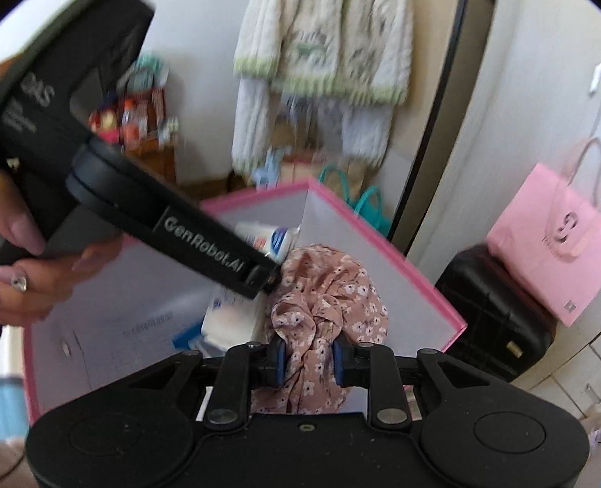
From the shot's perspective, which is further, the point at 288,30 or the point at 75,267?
the point at 288,30

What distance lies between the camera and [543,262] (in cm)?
47.2

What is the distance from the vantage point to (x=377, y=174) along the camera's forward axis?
3.729 ft

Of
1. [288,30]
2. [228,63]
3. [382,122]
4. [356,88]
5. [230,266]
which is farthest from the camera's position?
[228,63]

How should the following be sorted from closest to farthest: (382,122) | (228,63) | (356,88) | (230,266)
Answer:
1. (230,266)
2. (356,88)
3. (382,122)
4. (228,63)

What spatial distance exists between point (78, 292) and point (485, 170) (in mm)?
879

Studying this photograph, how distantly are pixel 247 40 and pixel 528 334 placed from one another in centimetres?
99.8

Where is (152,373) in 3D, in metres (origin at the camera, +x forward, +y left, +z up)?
(0.071, 0.045, -0.037)

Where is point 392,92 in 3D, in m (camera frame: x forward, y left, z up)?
(0.779, -0.284, 0.482)

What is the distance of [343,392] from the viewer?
0.115m

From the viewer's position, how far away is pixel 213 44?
3.348ft

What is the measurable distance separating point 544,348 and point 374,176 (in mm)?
905

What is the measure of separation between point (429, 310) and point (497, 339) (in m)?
0.521

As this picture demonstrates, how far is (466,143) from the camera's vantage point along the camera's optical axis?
680mm

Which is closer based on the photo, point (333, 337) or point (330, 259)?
point (333, 337)

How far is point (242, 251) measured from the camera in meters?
0.103

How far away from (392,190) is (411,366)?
1.094 meters

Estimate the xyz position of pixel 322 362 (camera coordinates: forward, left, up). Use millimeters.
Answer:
(112, -9, -49)

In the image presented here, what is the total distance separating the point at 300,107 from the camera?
128.7cm

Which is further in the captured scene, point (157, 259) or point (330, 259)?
point (157, 259)

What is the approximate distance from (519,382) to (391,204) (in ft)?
2.799

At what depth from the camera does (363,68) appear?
756 mm

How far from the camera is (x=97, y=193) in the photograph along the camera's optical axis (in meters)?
0.068
